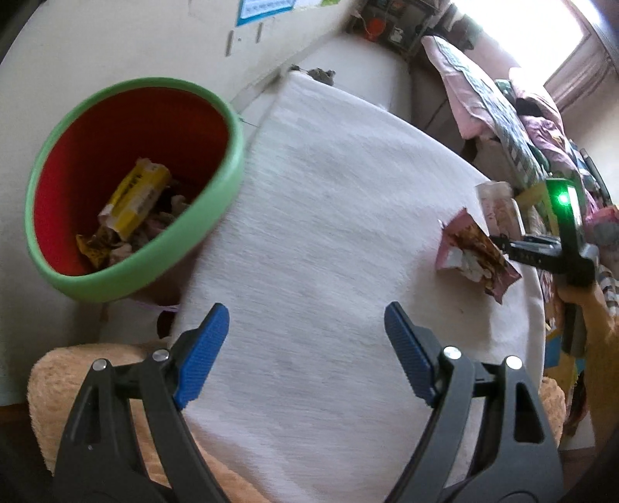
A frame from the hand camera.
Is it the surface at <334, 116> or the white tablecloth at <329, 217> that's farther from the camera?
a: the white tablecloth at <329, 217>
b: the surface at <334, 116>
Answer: b: the surface at <334, 116>
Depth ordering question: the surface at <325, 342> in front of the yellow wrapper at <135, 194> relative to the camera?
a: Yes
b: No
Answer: a: Yes
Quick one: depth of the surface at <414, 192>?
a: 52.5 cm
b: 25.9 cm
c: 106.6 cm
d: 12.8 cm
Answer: b: 25.9 cm
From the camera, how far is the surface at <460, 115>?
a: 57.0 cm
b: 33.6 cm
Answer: a: 57.0 cm
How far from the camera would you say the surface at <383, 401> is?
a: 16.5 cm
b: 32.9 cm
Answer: a: 16.5 cm
